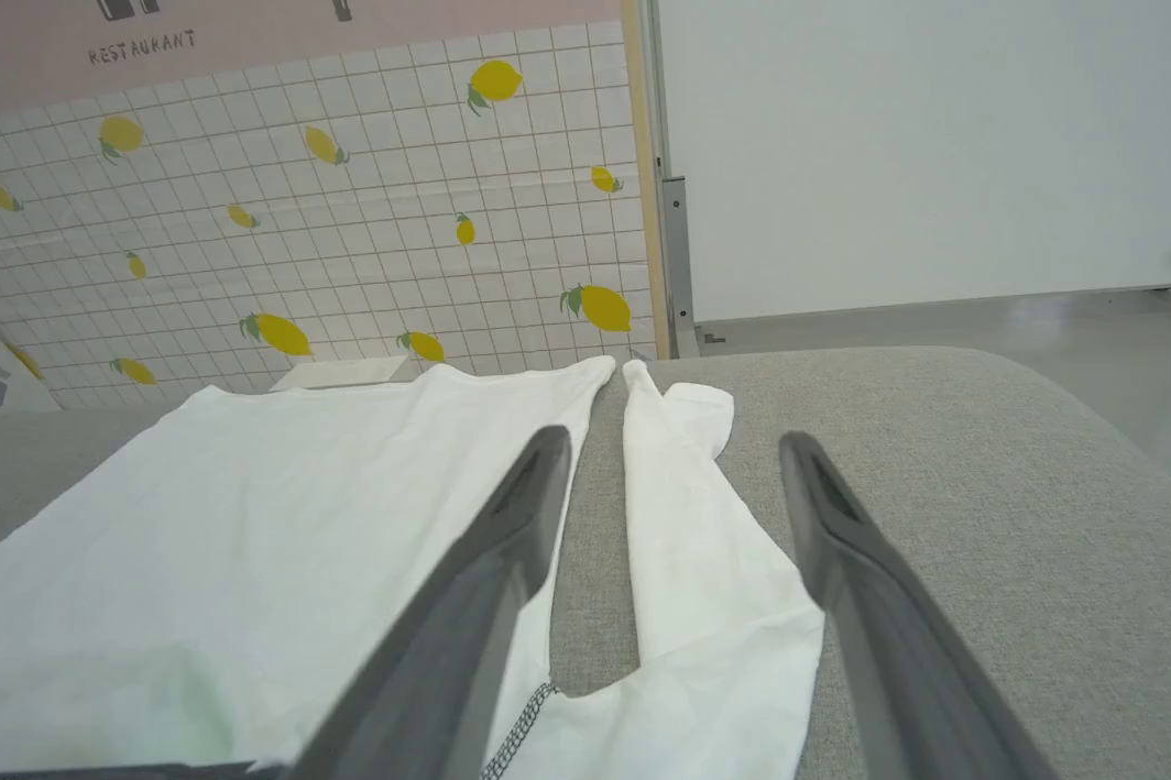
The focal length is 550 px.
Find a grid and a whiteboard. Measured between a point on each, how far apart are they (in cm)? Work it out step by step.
Grid: at (353, 265), depth ≈ 91.6 cm
Whiteboard: at (955, 150), depth ≈ 96.3 cm
Gap across the image ≈ 107.2 cm
Depth gap = 96.3 - 91.6 = 4.7 cm
Distance = sqrt(gap across the image^2 + depth gap^2) = sqrt(107.2^2 + 4.7^2) = 107.3 cm
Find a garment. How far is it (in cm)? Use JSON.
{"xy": [696, 727], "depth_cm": 20.1}
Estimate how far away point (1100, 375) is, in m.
1.02
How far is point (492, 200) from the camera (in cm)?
85.6
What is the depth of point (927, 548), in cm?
26.3
